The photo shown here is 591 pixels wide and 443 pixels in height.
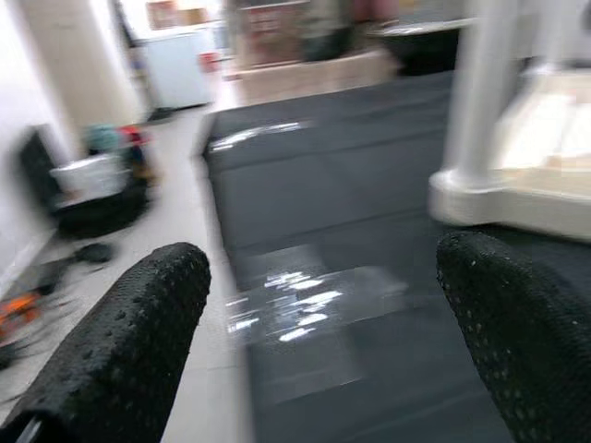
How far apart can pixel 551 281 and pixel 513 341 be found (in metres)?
0.013

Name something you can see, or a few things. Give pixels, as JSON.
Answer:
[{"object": "clear plastic wrapper", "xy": [306, 309]}]

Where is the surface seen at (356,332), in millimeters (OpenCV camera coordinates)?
(34, 70, 236)

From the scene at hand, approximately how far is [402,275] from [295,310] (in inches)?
3.25

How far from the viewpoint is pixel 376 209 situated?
1.186ft

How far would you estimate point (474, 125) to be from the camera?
0.923 feet

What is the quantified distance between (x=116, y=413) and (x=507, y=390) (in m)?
0.070

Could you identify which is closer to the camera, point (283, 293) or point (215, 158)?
point (283, 293)

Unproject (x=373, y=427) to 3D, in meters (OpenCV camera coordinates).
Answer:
(0.035, 0.101, 0.183)

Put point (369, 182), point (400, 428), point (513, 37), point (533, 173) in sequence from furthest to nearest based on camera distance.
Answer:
point (369, 182), point (533, 173), point (513, 37), point (400, 428)

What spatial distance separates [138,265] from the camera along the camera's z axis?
0.273 ft

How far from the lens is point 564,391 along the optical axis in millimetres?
60

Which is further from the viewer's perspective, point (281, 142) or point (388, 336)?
point (281, 142)

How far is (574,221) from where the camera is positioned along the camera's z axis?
0.913ft

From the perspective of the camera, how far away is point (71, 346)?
60 mm

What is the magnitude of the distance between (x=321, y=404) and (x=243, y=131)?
50.8 cm

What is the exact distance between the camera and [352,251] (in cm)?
30.8

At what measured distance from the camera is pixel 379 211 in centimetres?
35.7
